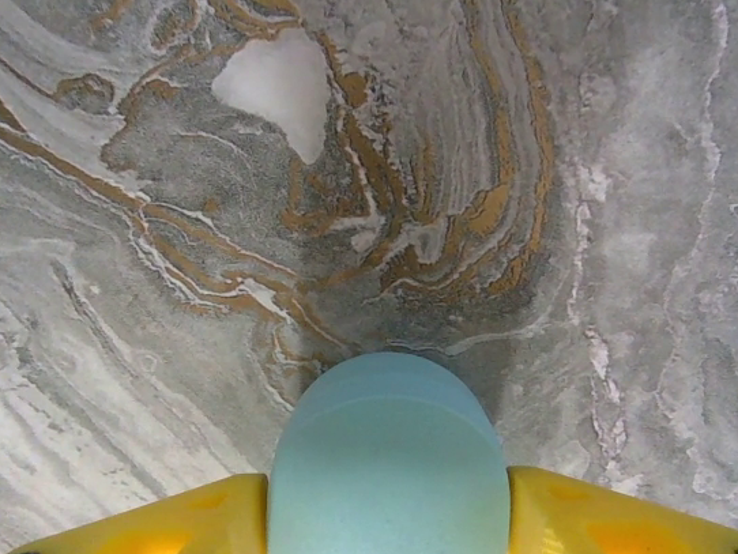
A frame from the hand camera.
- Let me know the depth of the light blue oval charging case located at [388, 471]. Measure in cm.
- 8.1 centimeters
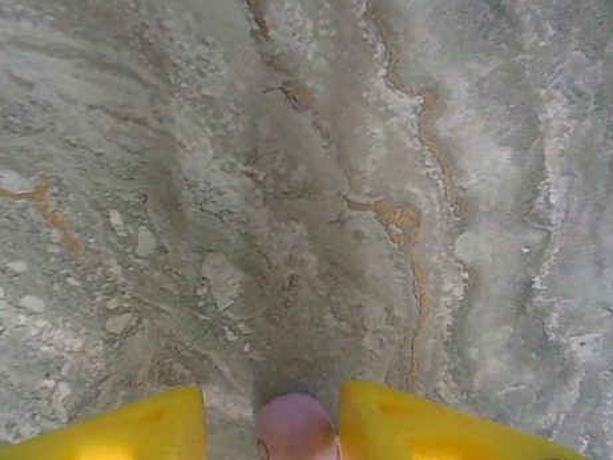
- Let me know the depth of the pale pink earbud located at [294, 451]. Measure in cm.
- 9.4 centimeters
